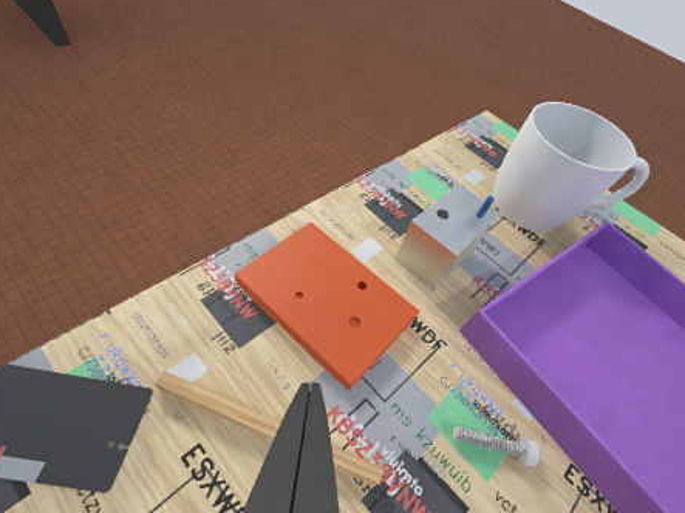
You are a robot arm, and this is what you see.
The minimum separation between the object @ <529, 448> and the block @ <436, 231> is 103 mm.
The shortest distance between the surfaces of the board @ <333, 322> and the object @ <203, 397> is 36 mm.
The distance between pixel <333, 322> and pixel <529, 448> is 143 mm.
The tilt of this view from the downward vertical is 38 degrees.
